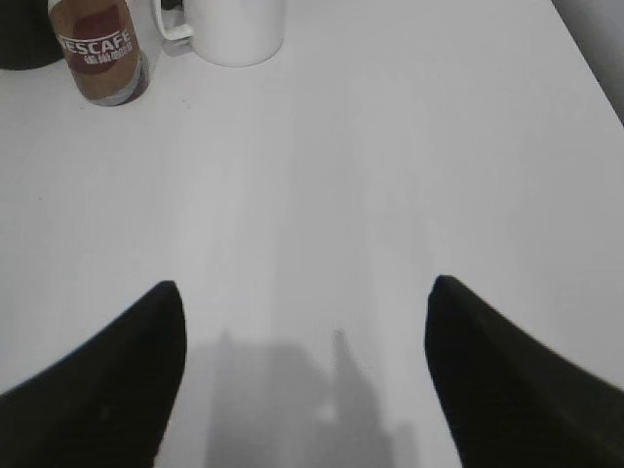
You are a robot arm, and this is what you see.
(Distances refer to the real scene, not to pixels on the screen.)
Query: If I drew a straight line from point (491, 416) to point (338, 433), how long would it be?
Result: ~19.3cm
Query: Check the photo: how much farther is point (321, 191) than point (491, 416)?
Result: ~27.0cm
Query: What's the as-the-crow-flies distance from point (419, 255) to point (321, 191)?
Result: ~8.6cm
